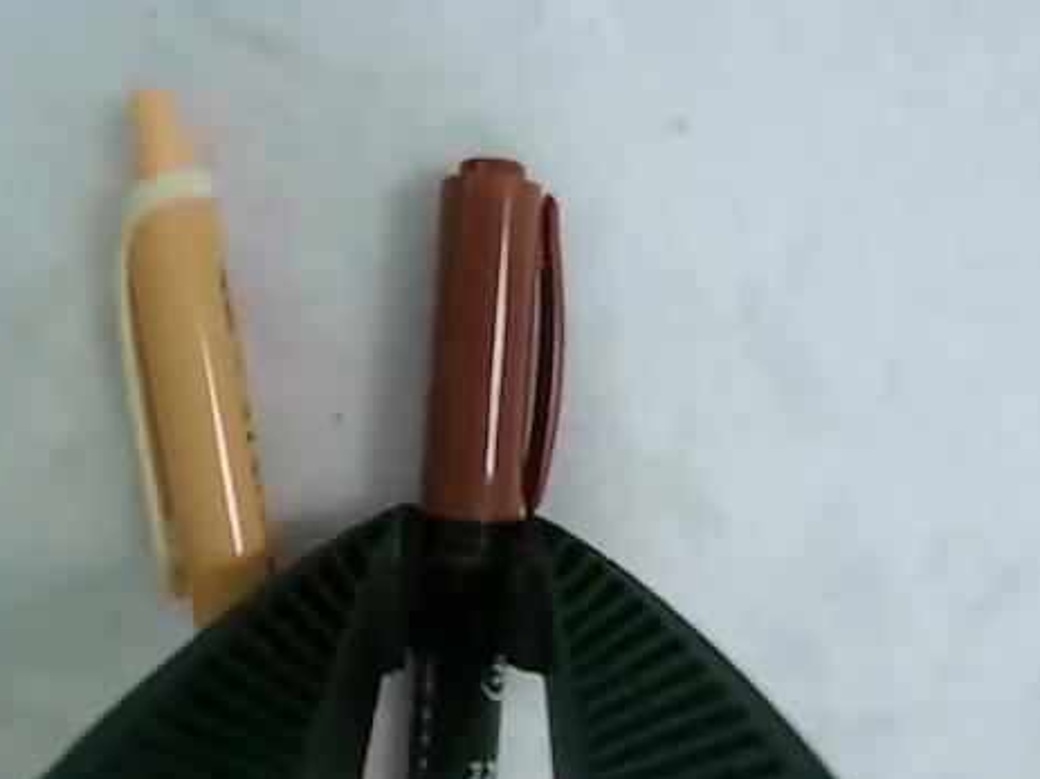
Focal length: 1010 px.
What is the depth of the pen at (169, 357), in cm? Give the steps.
Real size ≈ 1.4 cm
Edges: (125, 365), (238, 347)
Size in the image = √((238 - 125)² + (365 - 347)²) = 114 px
Depth = focal length · real size / size in the image = 1010 · 1.4 / 114 = 12.4 cm
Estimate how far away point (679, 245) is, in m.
0.138
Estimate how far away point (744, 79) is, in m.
0.138
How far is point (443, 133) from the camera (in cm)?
13.5
